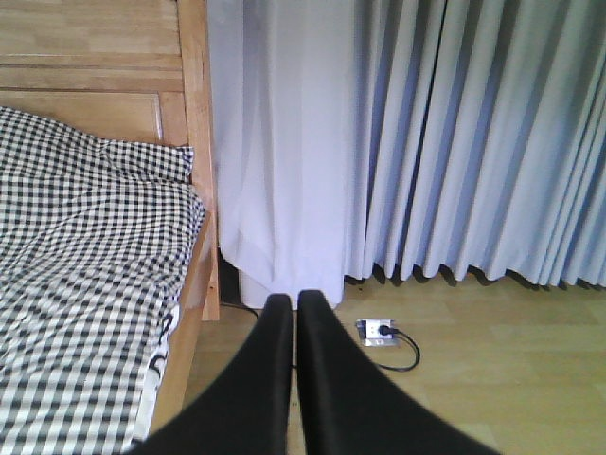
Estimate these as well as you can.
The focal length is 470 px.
Prompt: Let me know the depth of the point at x=222, y=57. In feet, please.
Response: 4.3

Prompt: How far from the camera would you say the point at x=475, y=295 is (feet)?
Response: 5.6

Prompt: Please give distance of the point at x=309, y=97 from the point at x=475, y=295. In feet, please.
Response: 3.2

Prompt: Say which is more distant from the camera: the point at x=309, y=97 or the point at x=525, y=226.
Response: point at x=525, y=226

